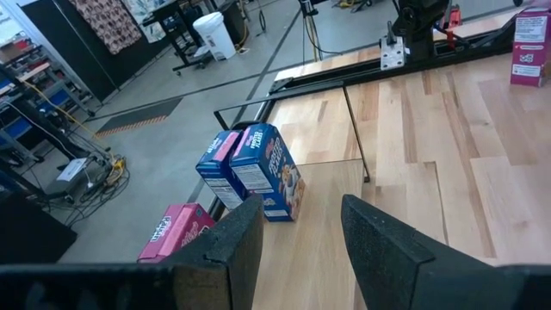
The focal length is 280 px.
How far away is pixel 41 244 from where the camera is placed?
2.035 m

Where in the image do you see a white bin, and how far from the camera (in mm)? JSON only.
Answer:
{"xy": [212, 34], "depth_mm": 3996}

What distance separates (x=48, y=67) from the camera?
4.477 metres

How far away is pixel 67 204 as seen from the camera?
2.767 m

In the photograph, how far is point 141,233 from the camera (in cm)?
200.5

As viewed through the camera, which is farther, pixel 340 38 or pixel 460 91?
pixel 340 38

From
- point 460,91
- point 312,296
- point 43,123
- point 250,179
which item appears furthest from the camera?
point 43,123

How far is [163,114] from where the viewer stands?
11.731 ft

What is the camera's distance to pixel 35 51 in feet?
14.069

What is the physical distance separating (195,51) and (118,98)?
171.9 cm

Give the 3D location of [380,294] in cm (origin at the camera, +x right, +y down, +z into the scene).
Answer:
(2.8, 3.7, 7.4)

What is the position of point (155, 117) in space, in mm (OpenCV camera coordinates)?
(-1595, -523, 3617)

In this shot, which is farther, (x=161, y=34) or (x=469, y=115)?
(x=161, y=34)

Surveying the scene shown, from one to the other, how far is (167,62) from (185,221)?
19.282 feet

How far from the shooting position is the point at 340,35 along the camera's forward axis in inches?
128.67

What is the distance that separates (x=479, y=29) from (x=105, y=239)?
249.5 centimetres

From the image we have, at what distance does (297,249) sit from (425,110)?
360mm

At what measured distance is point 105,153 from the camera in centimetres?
316.0
